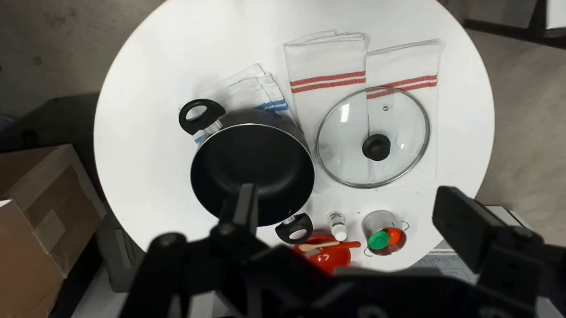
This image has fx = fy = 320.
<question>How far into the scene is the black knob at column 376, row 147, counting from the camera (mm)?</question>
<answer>685 mm</answer>
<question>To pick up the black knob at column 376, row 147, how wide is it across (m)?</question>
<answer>0.058 m</answer>
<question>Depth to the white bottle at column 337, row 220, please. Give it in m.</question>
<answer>0.815 m</answer>
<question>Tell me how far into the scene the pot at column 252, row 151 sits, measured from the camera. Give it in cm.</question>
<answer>72.7 cm</answer>
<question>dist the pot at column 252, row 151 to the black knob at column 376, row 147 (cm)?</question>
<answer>26.9 cm</answer>
